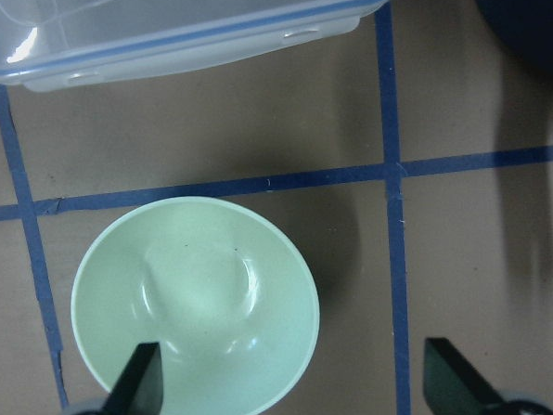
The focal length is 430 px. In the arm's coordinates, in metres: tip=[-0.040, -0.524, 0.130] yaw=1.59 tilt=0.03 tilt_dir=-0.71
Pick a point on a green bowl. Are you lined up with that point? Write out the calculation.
Green bowl: at (195, 275)
Where the gripper would land: (281, 271)
Offset right in the image: about -0.056 m
Offset up in the image: about -0.010 m
Image right, in the arm's axes = (cos(yaw), sin(yaw)) = (cos(1.59), sin(1.59)) = (-0.019, 1.000)
Image up, in the arm's axes = (-sin(yaw), cos(yaw)) = (-1.000, -0.019)
Move = offset right * image right + offset up * image up = -0.056 * (-0.019, 1.000) + (-0.010) * (-1.000, -0.019) = (0.011, -0.056) m
Target = tip + move = (-0.040, -0.524) + (0.011, -0.056) = (-0.029, -0.580) m
Distance to move = sqrt(0.011^2 + (-0.056)^2) = 0.057 m
Lined up (within 0.02 m)? 0.057 >= 0.02, so no
